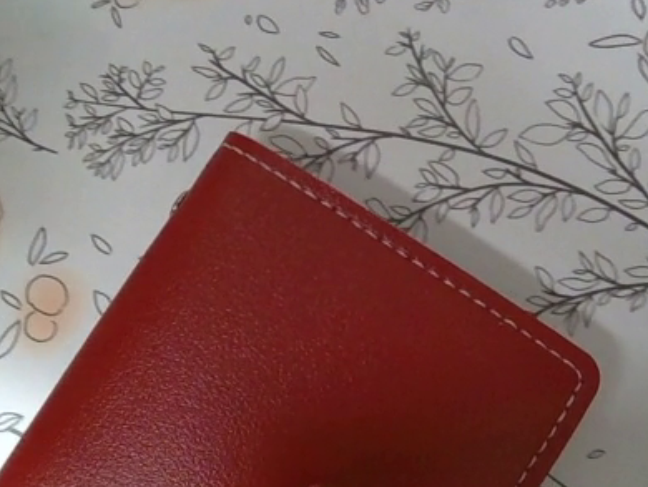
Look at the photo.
> In this picture, how far from the camera is the card holder near (299,368)? (in cm) Round it. Spell it out.
Eleven centimetres
> What's the range from the camera to pixel (298,399)? (in cm) Round it. Spell it out.
Eleven centimetres
> Depth estimate for pixel (486,323), please. (in cm) Round it. Spell it out.
Eleven centimetres
> Estimate the distance between the camera and pixel (39,190). (in cm) Round it. Spell it out.
Thirteen centimetres
> How far away does pixel (165,10) sit from the point where this was shot? (in cm) Round it. Spell it out.
Fourteen centimetres
